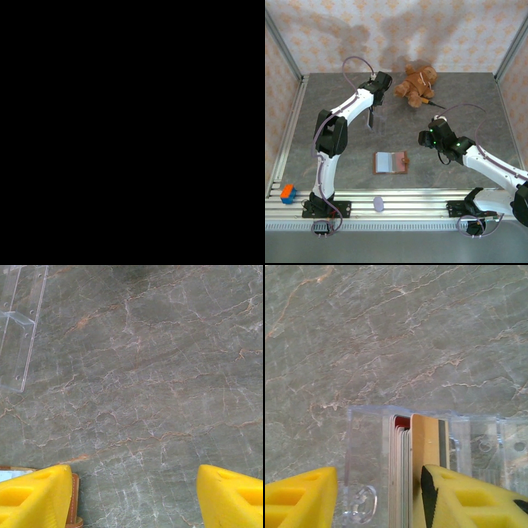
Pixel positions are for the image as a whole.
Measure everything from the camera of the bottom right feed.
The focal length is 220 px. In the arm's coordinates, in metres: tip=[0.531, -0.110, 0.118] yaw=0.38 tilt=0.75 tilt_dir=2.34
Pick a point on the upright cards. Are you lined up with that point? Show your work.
Upright cards: at (403, 469)
Where the gripper would land if lowered vertically: (383, 474)
Offset right in the picture ≈ 0.011 m
Offset up in the picture ≈ 0.003 m
Picture right, in the arm's axes = (cos(yaw), sin(yaw)) = (cos(0.38), sin(0.38)) = (0.929, 0.371)
Picture up, in the arm's axes = (-sin(yaw), cos(yaw)) = (-0.371, 0.929)
Move = offset right · picture right + offset up · picture up = 0.011 · (0.929, 0.371) + 0.003 · (-0.371, 0.929) = (0.009, 0.007) m
Target = tip + move = (0.531, -0.110) + (0.009, 0.007) = (0.540, -0.103) m
Length of the move = √(0.009² + 0.007²) = 0.011 m
Lined up (within 0.02 m)? 0.011 < 0.02, so yes
